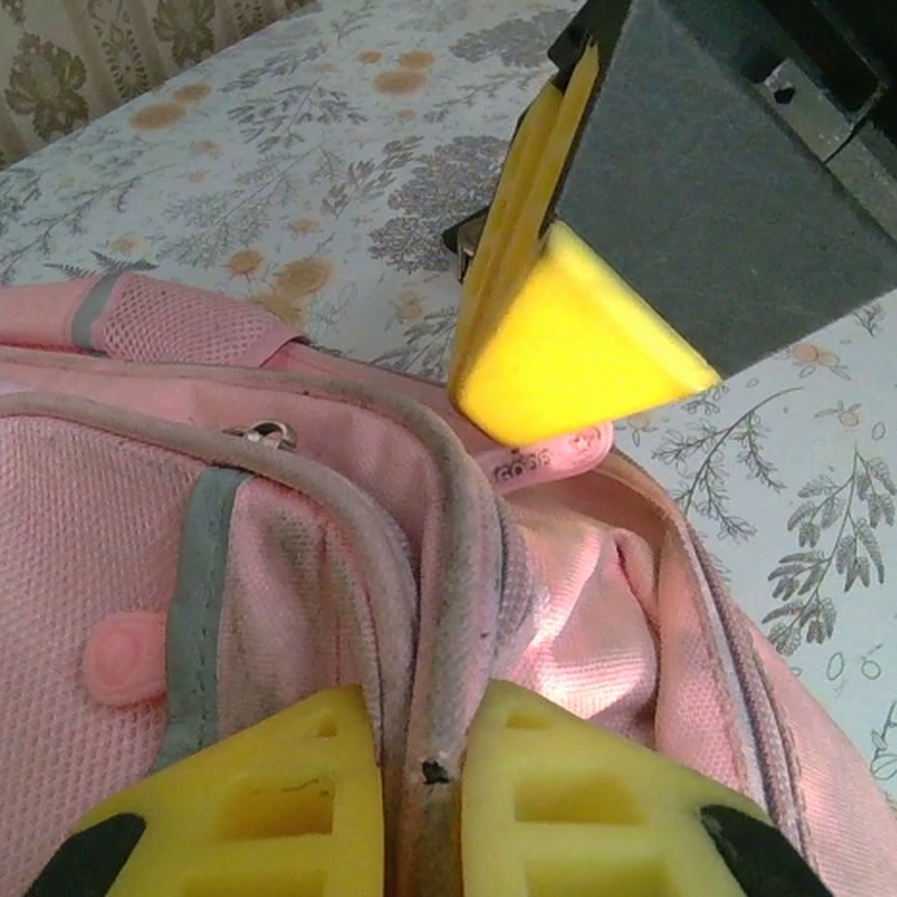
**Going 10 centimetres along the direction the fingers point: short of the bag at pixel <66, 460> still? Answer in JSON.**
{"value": false}

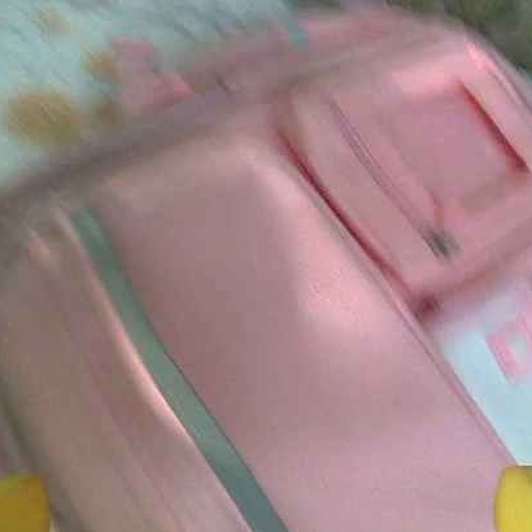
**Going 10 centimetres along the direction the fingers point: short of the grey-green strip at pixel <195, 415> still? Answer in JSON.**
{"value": false}

